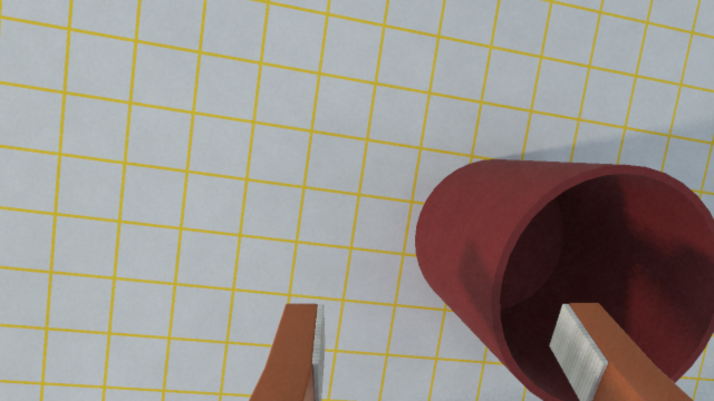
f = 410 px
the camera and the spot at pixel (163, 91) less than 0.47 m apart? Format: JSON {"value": true}
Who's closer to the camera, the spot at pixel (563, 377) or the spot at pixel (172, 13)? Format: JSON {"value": "spot at pixel (563, 377)"}
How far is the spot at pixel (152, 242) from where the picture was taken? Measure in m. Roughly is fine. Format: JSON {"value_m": 0.21}
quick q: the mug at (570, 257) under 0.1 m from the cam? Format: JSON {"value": false}
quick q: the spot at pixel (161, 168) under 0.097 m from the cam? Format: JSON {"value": false}
